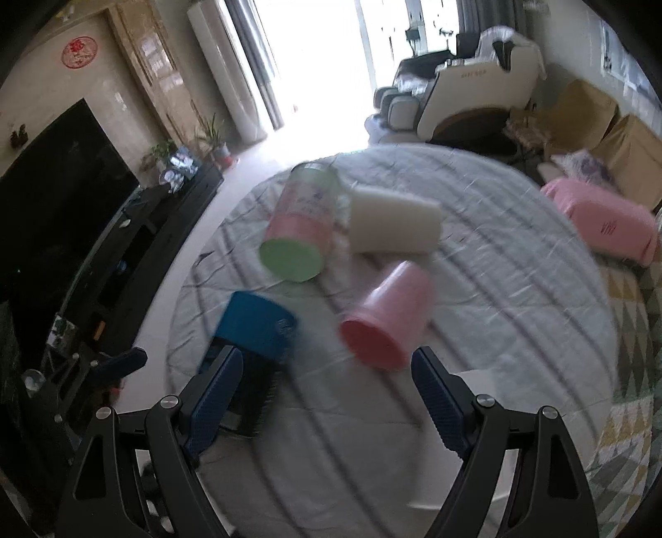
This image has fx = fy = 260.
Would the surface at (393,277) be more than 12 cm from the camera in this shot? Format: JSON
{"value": true}
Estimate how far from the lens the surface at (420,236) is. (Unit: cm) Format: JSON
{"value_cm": 21.7}
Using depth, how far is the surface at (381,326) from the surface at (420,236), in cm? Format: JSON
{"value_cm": 10.5}
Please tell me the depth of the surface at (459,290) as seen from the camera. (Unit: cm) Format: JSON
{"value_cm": 21.5}
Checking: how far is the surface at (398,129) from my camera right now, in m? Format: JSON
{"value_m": 1.354}
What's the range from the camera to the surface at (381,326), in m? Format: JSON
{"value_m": 0.157}
